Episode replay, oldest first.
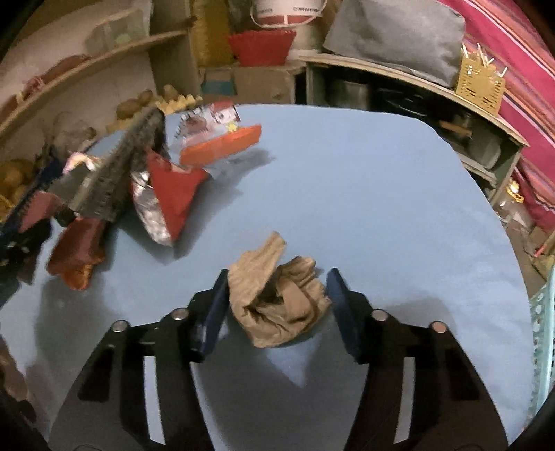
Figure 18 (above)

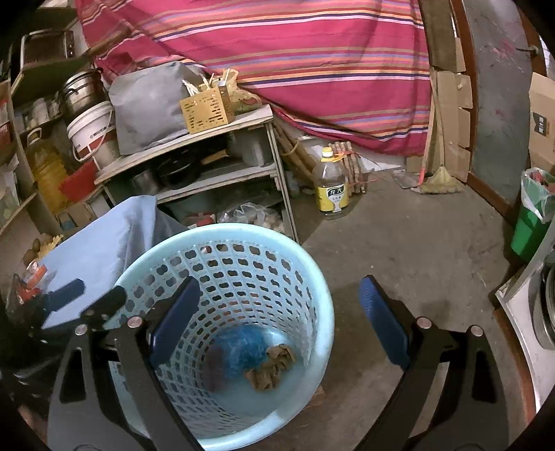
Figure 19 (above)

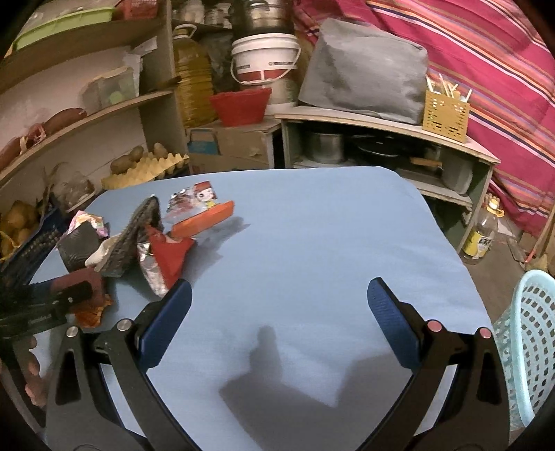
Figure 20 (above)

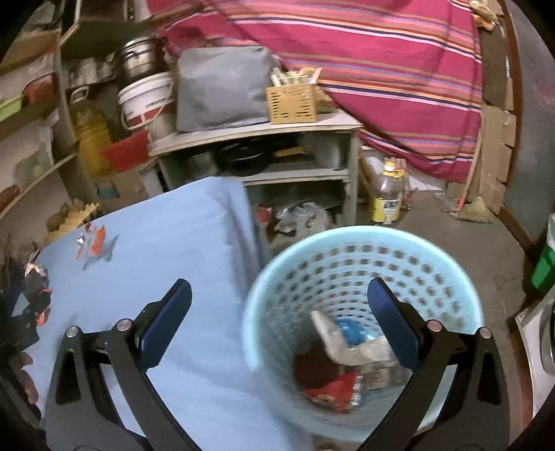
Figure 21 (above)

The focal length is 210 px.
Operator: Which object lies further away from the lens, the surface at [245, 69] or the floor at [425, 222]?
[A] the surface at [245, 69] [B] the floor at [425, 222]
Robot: B
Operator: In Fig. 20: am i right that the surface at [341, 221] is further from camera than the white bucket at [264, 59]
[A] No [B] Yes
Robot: A
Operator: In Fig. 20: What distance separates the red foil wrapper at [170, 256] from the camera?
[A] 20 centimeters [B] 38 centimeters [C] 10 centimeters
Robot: A
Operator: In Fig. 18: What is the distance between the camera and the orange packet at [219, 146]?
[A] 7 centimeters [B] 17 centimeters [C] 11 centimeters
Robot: B
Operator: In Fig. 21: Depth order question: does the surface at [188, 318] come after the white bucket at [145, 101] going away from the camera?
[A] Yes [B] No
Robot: B
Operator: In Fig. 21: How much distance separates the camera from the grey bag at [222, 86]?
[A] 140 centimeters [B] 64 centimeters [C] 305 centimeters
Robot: B
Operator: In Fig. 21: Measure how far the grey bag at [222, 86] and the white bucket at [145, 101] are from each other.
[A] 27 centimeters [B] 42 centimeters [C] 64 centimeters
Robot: B
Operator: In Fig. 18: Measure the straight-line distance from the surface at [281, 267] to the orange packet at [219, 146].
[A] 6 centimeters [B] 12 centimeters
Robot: B
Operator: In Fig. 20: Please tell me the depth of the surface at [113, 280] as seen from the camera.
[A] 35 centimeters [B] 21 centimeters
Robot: B
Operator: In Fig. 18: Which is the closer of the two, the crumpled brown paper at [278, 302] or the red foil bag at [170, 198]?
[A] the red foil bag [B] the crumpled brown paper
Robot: B
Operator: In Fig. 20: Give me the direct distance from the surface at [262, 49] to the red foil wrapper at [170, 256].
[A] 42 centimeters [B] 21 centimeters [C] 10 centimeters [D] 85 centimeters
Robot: D
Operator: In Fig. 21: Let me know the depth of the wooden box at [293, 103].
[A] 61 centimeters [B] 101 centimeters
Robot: A
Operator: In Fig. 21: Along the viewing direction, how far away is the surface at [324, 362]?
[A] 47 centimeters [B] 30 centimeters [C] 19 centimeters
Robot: B
